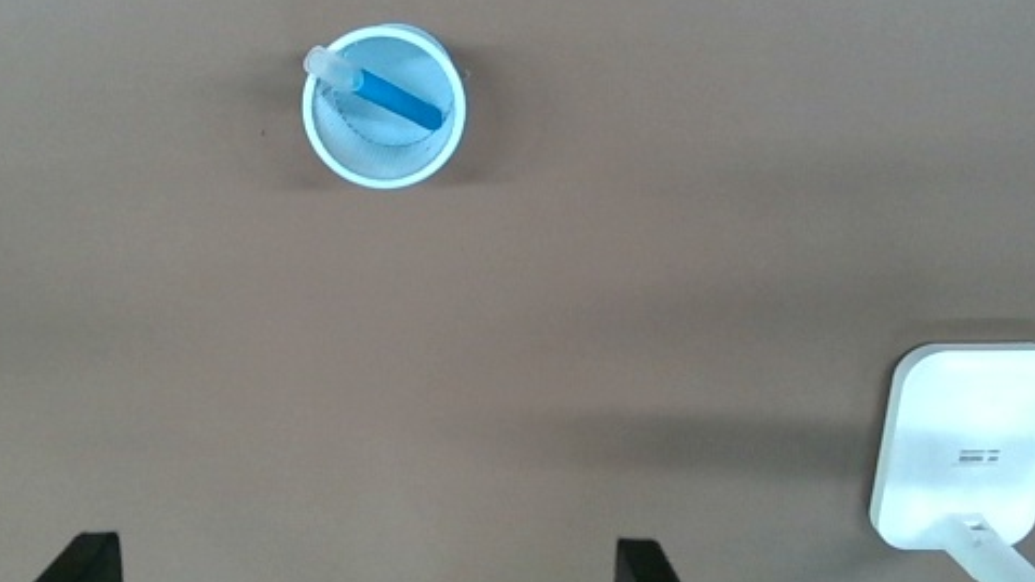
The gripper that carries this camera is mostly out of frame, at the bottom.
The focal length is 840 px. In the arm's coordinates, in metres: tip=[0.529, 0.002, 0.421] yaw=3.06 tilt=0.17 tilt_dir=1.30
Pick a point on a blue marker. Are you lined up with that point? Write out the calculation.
Blue marker: at (395, 96)
Spot straight below the gripper: (429, 164)
Gap right in the image ≈ -0.019 m
Gap up in the image ≈ 0.053 m
Image right, in the arm's axes = (cos(yaw), sin(yaw)) = (cos(3.06), sin(3.06)) = (-0.997, 0.082)
Image up, in the arm's axes = (-sin(yaw), cos(yaw)) = (-0.082, -0.997)
Move = gap right × image right + gap up × image up = -0.019 × (-0.997, 0.082) + 0.053 × (-0.082, -0.997) = (0.015, -0.054) m
Target = tip + move = (0.529, 0.002) + (0.015, -0.054) = (0.544, -0.052) m
Length of the move = √(0.015² + (-0.054)²) = 0.056 m
Lined up (within 0.02 m)? 0.056 ≥ 0.02, so no
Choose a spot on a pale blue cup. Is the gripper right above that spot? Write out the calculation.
Pale blue cup: at (384, 182)
Spot straight below the gripper: (429, 164)
Gap right in the image ≈ -0.024 m
Gap up in the image ≈ 0.007 m (measured parallel to the ground, though from here the point appears below the landing spot)
Image right, in the arm's axes = (cos(yaw), sin(yaw)) = (cos(3.06), sin(3.06)) = (-0.997, 0.082)
Image up, in the arm's axes = (-sin(yaw), cos(yaw)) = (-0.082, -0.997)
Move = gap right × image right + gap up × image up = -0.024 × (-0.997, 0.082) + 0.007 × (-0.082, -0.997) = (0.023, -0.009) m
Target = tip + move = (0.529, 0.002) + (0.023, -0.009) = (0.552, -0.007) m
Length of the move = √(0.023² + (-0.009)²) = 0.025 m
Lined up (within 0.02 m)? 0.025 ≥ 0.02, so no
